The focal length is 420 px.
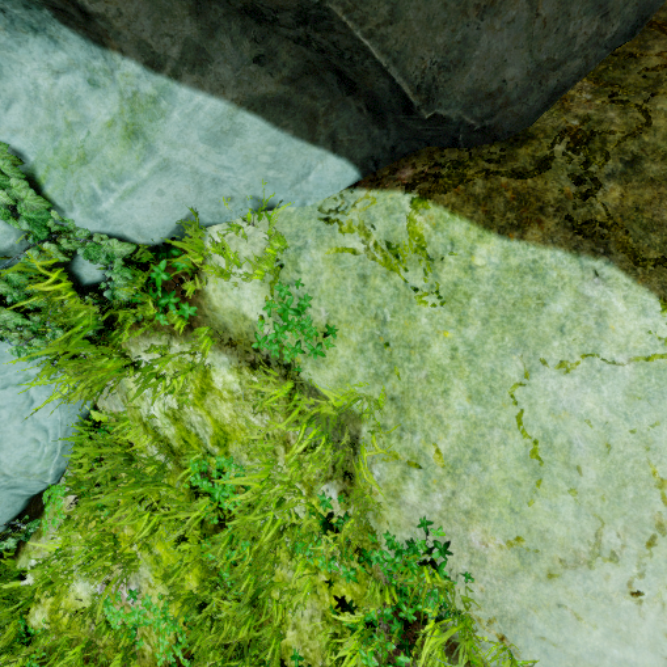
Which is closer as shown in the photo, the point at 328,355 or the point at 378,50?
the point at 378,50

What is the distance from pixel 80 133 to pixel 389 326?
2.31 meters

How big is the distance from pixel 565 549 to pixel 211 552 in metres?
2.56

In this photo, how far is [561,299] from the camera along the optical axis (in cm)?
259

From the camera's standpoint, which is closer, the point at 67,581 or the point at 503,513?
the point at 503,513

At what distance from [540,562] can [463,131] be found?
2.71 m

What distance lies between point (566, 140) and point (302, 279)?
1920 millimetres

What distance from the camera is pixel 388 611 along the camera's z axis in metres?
3.03

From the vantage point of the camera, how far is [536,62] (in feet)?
7.54

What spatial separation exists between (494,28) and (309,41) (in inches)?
37.4

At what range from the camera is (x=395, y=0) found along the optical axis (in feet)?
5.98

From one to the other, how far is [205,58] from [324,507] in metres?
2.96

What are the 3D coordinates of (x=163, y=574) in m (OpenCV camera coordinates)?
(-1.48, 2.07, 3.77)

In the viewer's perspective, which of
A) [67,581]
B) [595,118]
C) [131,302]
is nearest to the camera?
[595,118]

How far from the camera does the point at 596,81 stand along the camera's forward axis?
2.69m

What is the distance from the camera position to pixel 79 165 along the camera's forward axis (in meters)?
2.59

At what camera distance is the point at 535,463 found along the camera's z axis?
2.66m

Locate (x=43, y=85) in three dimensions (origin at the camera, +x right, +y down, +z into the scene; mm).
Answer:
(-1687, -1449, 2337)

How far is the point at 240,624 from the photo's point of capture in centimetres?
341

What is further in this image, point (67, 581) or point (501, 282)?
point (67, 581)

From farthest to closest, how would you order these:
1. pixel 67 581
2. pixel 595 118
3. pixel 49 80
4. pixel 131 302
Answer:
pixel 67 581 → pixel 131 302 → pixel 595 118 → pixel 49 80

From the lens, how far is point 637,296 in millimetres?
2503

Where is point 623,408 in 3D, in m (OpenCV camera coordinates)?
(1.69, 0.42, 2.50)
